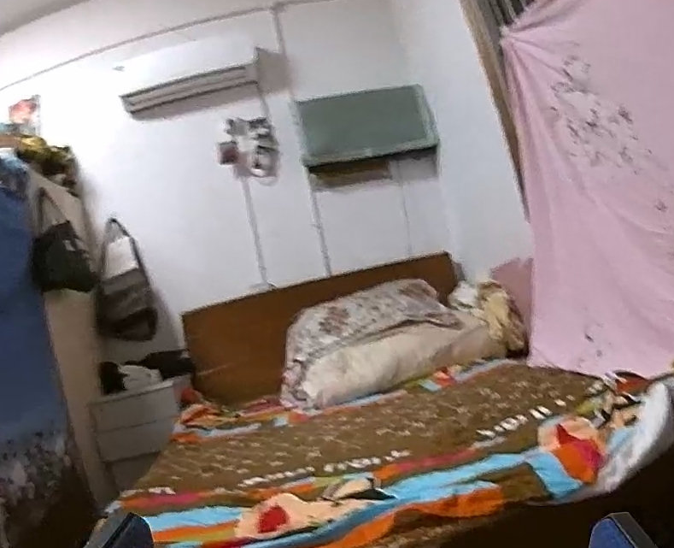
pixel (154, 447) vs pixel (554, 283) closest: Pixel (554, 283)
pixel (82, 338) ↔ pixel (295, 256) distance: 1.1m
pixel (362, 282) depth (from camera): 2.6m
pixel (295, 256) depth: 2.7m
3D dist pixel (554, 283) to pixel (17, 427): 1.8m
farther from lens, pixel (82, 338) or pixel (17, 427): Pixel (82, 338)
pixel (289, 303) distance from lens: 2.6m
